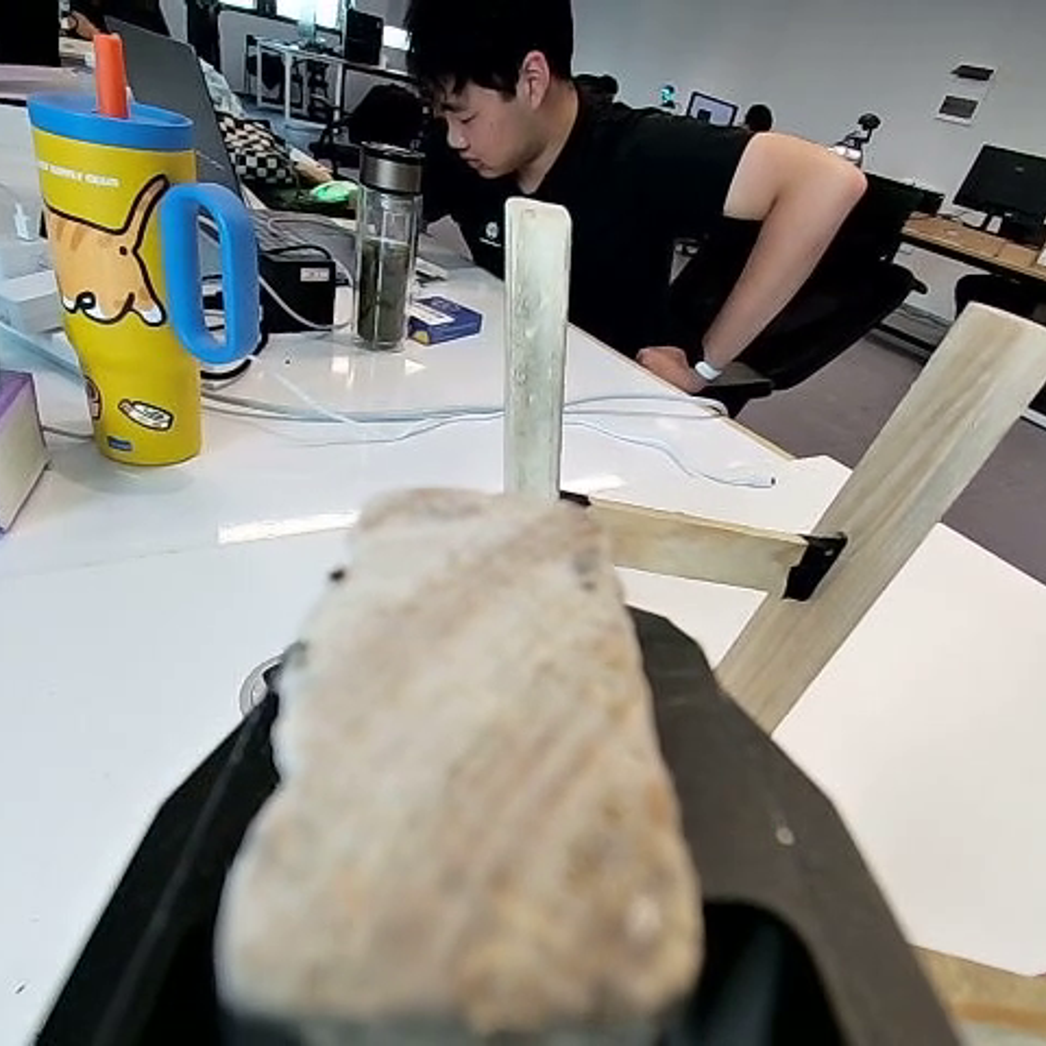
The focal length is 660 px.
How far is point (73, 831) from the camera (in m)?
0.252
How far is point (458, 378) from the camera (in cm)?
68.7
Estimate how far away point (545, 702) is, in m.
0.066
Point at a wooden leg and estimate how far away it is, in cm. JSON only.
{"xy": [977, 419], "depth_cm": 18.1}
